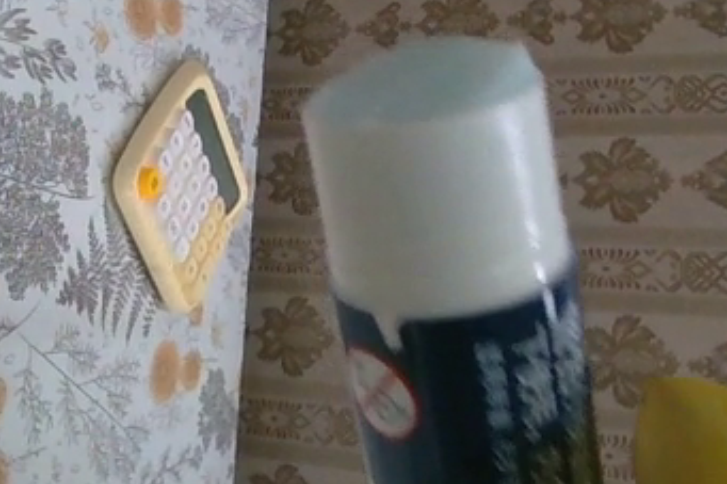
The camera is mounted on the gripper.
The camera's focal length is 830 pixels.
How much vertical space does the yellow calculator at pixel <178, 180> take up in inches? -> I'd say 1.0 in.
